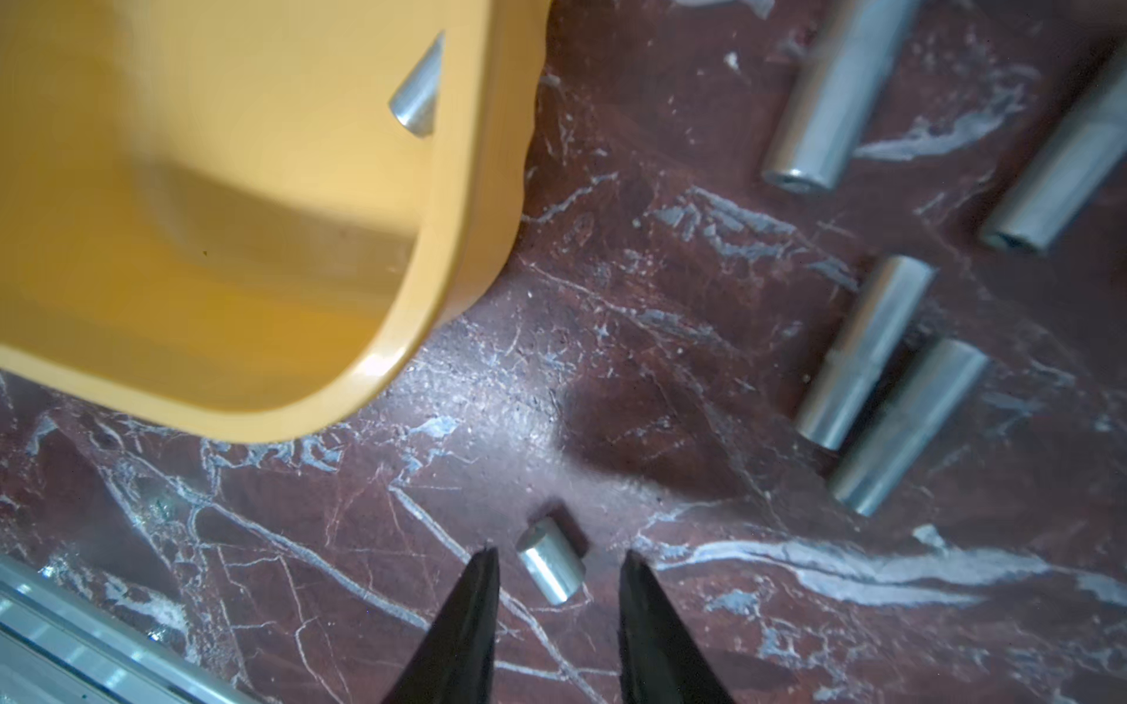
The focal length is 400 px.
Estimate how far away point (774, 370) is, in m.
0.11
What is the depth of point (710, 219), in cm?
10.9
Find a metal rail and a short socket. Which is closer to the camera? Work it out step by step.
Metal rail: pixel (91, 646), depth ≈ 21.4 cm
Short socket: pixel (550, 567), depth ≈ 13.2 cm
Comparison: 13.2 < 21.4
Closer: short socket
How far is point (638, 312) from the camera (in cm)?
11.8
